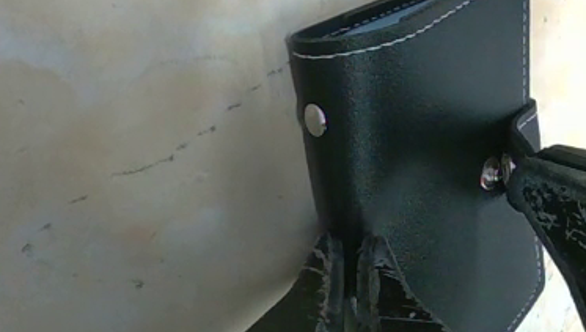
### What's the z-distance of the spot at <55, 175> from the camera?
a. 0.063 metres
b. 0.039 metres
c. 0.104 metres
c

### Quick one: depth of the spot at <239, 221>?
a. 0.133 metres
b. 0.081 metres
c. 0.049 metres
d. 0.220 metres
a

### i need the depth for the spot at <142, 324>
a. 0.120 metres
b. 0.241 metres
a

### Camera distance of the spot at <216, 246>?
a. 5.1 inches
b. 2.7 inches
a

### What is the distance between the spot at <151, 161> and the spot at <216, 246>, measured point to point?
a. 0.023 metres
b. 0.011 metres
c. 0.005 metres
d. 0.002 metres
a

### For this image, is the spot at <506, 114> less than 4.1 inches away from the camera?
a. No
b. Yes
a

